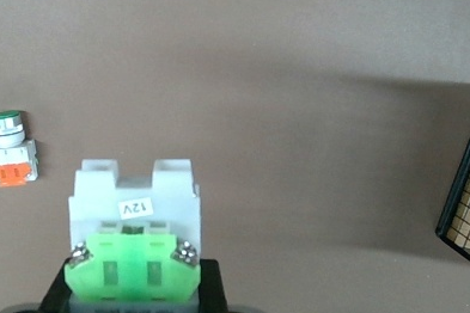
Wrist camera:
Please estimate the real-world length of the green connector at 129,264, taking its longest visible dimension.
3.7 cm.
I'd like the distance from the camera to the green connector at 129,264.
13.1 cm.
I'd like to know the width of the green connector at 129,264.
2.1 cm.
